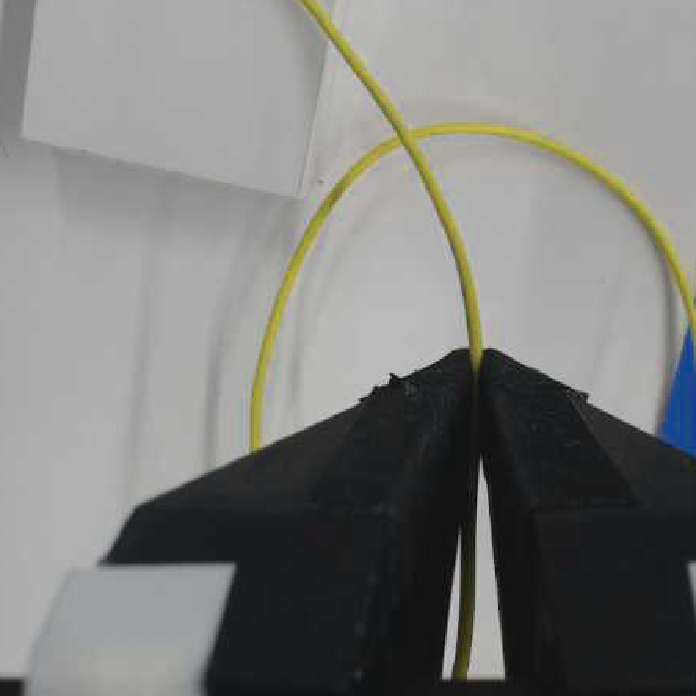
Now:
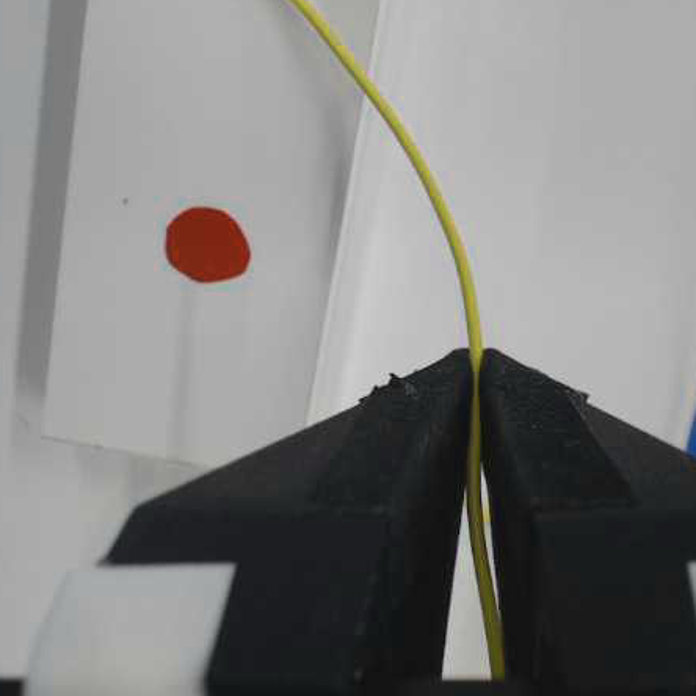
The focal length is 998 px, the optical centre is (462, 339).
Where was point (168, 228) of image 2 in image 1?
out of view
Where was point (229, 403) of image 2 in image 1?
[227, 102]
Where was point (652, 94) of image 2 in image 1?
out of view
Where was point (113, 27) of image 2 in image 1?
out of view
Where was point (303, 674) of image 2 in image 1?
on the gripper
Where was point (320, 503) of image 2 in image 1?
on the gripper
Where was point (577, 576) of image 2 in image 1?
on the gripper
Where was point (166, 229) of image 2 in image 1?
out of view
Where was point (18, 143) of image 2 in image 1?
out of view
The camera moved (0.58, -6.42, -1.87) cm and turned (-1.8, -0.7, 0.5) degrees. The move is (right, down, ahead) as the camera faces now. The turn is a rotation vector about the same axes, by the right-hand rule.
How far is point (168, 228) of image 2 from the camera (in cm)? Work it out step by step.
Same point in image 1: out of view, so can't triangulate
Depth by eye ≈ 19.8 cm
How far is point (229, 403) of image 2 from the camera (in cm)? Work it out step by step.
Same point in image 1: (227, 102)
Lens distortion: small
Corrected for the turn = (227, 102) rotated by (1.8, 0.7, -0.5) degrees = (236, 71)
Shift in y = 71 - 403 = -332 px
Pixels from centre = 71 - 339 = -268 px
Depth = (focal length · move down - pixels from centre · move ahead) / shift = (998 · (-6.42) - (-268) · (-1.87)) / (-332) = (-6407.16 - 501.16) / (-332) = -6908.32 / (-332) = 20.8 cm
